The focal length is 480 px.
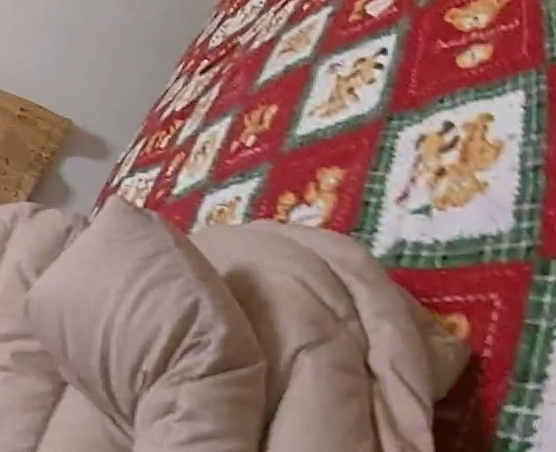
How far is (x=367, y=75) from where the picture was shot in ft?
0.969

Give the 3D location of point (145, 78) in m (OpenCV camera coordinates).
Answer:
(-0.510, -0.610, 1.813)

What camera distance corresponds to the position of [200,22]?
79.68 inches

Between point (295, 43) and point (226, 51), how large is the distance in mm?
279

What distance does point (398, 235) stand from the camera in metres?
0.198

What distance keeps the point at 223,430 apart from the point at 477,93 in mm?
194

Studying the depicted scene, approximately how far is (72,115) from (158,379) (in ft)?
5.679

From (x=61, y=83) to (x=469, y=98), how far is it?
169.8 cm

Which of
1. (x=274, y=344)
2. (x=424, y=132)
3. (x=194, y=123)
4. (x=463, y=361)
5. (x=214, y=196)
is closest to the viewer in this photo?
(x=274, y=344)

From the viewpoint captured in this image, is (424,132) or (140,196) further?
(140,196)

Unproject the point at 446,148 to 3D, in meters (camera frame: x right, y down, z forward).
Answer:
(0.075, -0.037, 0.205)

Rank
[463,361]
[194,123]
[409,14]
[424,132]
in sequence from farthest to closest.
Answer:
[194,123] → [409,14] → [424,132] → [463,361]

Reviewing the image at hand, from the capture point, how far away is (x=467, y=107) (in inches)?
8.17

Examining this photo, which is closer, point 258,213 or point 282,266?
point 282,266

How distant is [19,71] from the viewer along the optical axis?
149.1 centimetres

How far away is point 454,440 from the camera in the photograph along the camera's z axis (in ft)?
0.417

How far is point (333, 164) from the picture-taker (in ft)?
0.881

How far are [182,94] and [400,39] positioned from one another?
50.9cm

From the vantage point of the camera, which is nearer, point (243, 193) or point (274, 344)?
point (274, 344)

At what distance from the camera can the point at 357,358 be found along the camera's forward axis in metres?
0.093

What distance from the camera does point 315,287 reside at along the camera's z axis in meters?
0.104

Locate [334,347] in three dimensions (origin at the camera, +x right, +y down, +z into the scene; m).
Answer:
(0.011, 0.024, 0.092)

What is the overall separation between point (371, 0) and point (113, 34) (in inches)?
66.10
